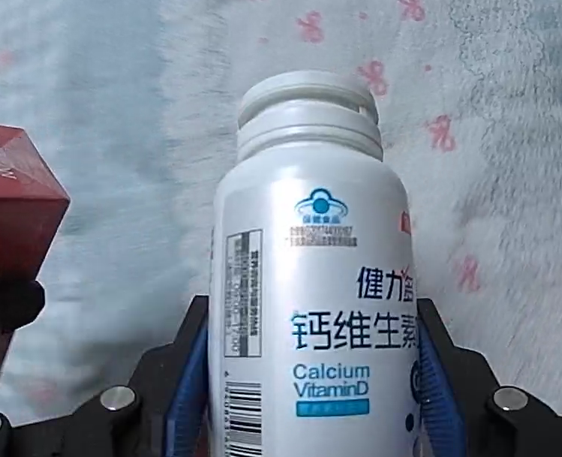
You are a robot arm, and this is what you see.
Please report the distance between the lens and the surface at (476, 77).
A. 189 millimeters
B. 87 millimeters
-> A.
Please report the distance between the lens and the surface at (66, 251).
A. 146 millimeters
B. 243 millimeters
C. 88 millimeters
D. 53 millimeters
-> B.
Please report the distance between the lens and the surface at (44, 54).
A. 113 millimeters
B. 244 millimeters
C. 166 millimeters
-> B.
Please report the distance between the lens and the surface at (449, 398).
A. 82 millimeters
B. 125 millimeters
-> A.
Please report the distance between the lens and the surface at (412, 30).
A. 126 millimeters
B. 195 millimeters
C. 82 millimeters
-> B.
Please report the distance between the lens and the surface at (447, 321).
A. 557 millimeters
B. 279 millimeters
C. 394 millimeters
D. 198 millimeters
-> D.
